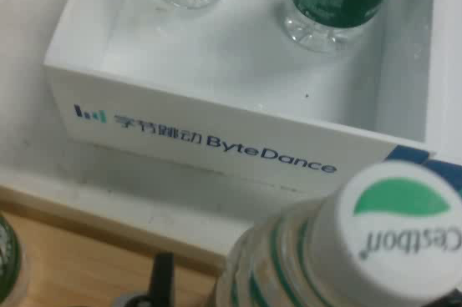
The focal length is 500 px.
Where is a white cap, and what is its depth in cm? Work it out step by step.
Pixel: (388, 239)
Opposite edges: (338, 295), (448, 185)
Apparent size = sqrt((448 - 338)^2 + (295 - 185)^2) = 156 px
Actual size ≈ 3.5 cm
Depth = focal length * actual size / apparent size = 500 * 3.5 / 156 = 11.2 cm
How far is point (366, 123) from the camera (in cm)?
34.3
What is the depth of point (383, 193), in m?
0.11
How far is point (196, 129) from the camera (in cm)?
27.7
